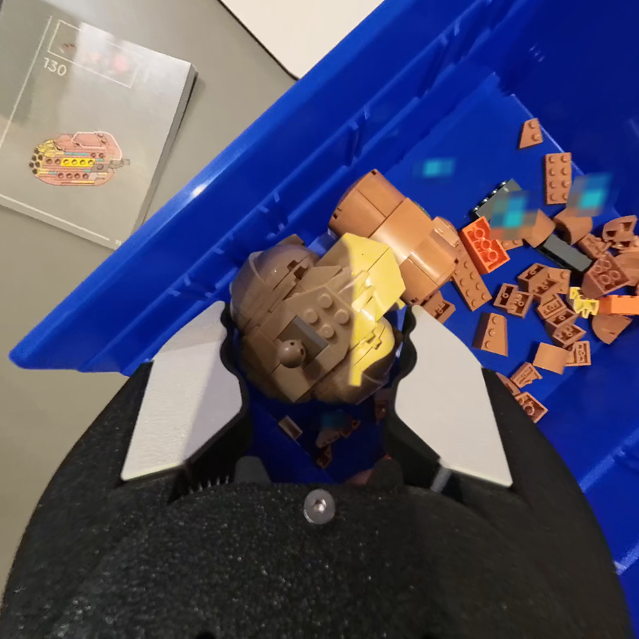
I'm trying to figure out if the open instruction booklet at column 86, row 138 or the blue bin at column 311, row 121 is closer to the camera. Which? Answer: Looks like the blue bin.
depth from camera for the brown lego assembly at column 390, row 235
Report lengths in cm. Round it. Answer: 11 centimetres.
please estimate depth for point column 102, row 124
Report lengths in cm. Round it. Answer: I'd estimate 17 centimetres.
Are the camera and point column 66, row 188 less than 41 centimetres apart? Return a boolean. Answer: True
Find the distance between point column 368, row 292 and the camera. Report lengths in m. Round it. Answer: It's 0.10 metres away.
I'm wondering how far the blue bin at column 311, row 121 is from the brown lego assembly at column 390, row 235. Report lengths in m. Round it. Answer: It's about 0.05 metres.
